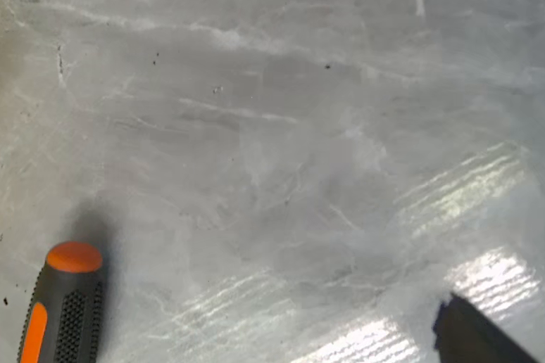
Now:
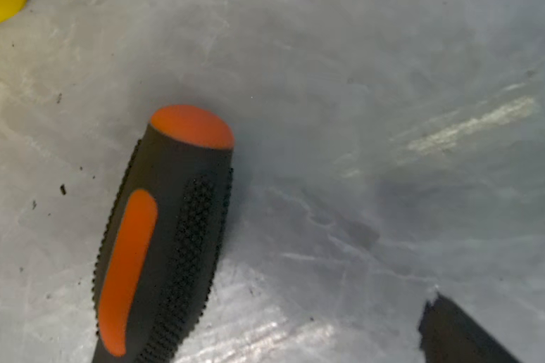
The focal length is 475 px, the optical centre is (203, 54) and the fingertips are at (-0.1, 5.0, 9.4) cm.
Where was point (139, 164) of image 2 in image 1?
[39, 286]
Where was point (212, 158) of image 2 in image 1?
[82, 278]
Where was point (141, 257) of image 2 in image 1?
[38, 348]
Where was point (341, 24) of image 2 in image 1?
[173, 177]
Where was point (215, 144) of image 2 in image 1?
[85, 268]
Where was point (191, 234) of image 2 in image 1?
[69, 330]
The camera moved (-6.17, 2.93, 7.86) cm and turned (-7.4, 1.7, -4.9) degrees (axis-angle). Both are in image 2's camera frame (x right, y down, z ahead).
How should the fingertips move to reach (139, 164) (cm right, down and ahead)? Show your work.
Same point in image 1: (39, 286)
Lens distortion: small
With the camera's turn undone = (39, 286) rotated by (7.4, -1.7, 4.9) degrees = (16, 202)
Shift in x = 16 - 139 = -123 px
Pixels from centre = 16 - 203 = -187 px
Depth = (focal length * move right - pixels from centre * move ahead) / shift = (475 * (-6.17) - (-187) * 7.86) / (-123) = (-2930.75 - (-1469.82)) / (-123) = -1460.93 / (-123) = 11.9 cm
Right of the camera ≈ -1.6 cm
Down from the camera ≈ 2.6 cm
From the fingertips = (right, down, depth) - fingertips = (-1.6, 2.6, 11.9) - (-0.1, 5.0, 9.4) = (-1.5, -2.4, 2.5) cm
Between the fingers? no
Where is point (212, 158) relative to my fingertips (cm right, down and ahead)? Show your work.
Same point in image 1: (82, 278)
Lens distortion: small
With the camera's turn undone = (82, 278) rotated by (7.4, -1.7, 4.9) degrees = (58, 197)
Shift in x = 58 - 212 = -154 px
Pixels from centre = 58 - 203 = -145 px
Depth = (focal length * move right - pixels from centre * move ahead) / shift = (475 * (-6.17) - (-145) * 7.86) / (-154) = (-2930.75 - (-1139.7)) / (-154) = -1791.05 / (-154) = 11.6 cm
Right of the camera = (x - centre x) * depth / focal length = (212 - 203) * 11.6 / 475 = 0.2 cm
Down from the camera = (y - centre y) * depth / focal length = (158 - 54) * 11.6 / 475 = 2.5 cm
From the fingertips = (right, down, depth) - fingertips = (0.2, 2.5, 11.6) - (-0.1, 5.0, 9.4) = (0.3, -2.5, 2.2) cm
Between the fingers? no
